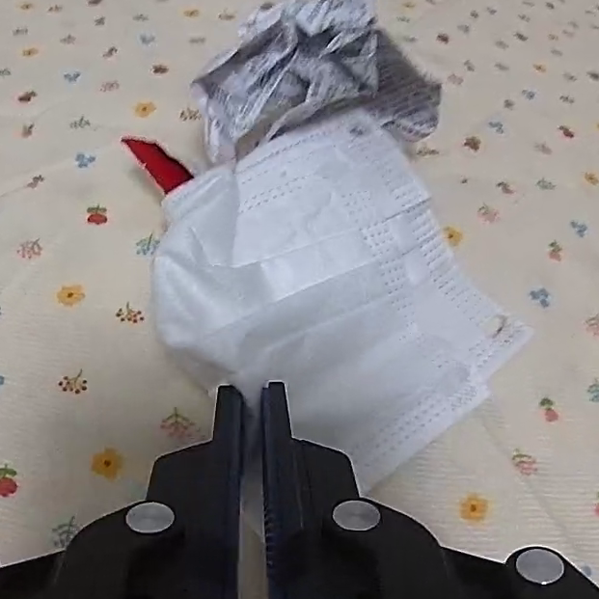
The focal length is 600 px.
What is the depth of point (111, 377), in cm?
14.6
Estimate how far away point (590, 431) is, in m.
0.139
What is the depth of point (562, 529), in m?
0.121
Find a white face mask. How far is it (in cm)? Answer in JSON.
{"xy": [306, 264], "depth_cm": 14.9}
